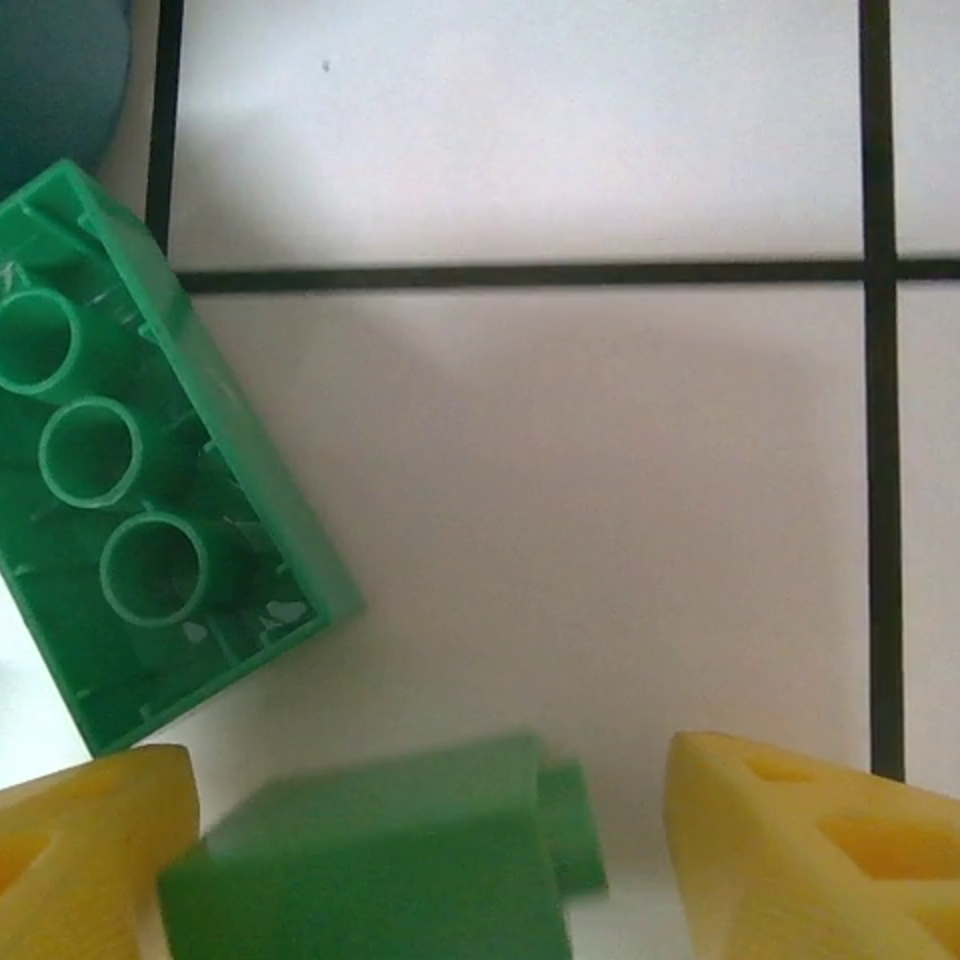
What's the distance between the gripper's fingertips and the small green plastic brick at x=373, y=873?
2.0 cm

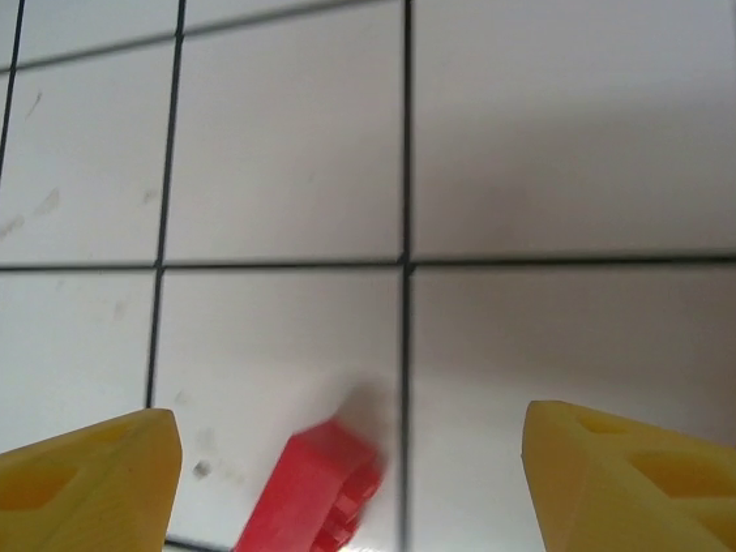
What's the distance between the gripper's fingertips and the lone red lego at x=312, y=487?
5.7 cm

